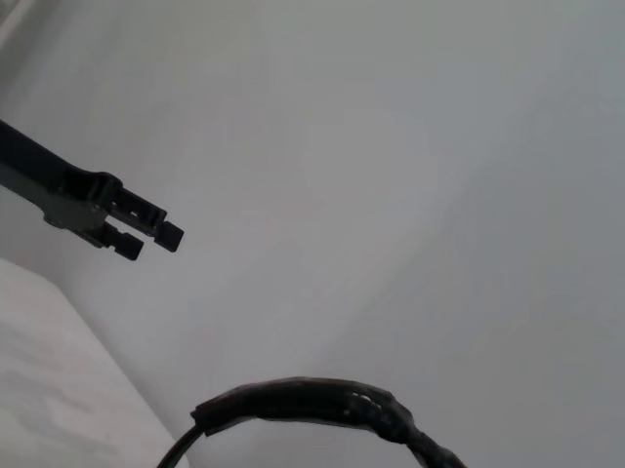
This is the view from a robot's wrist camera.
> camera to the point at [329, 90] distance pls
Answer in cm. Use a full sentence.
The point at [329, 90] is at a depth of 68.2 cm.
> camera to the point at [204, 23] distance pls
Answer in cm. Use a full sentence.
The point at [204, 23] is at a depth of 87.2 cm.
> camera to the point at [181, 394] distance pls
Answer in cm. Use a full sentence.
The point at [181, 394] is at a depth of 64.5 cm.
> camera to the point at [4, 48] distance pls
Answer in cm. Use a full sentence.
The point at [4, 48] is at a depth of 114.5 cm.
